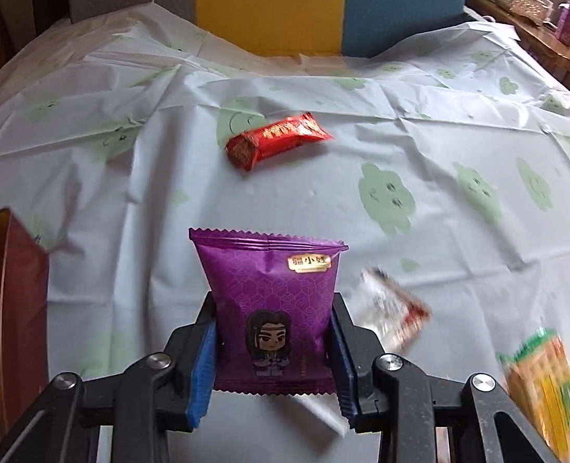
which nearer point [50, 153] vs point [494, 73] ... Point [50, 153]
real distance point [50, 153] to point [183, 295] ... 0.217 m
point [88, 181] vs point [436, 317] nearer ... Point [436, 317]
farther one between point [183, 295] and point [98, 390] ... Point [183, 295]
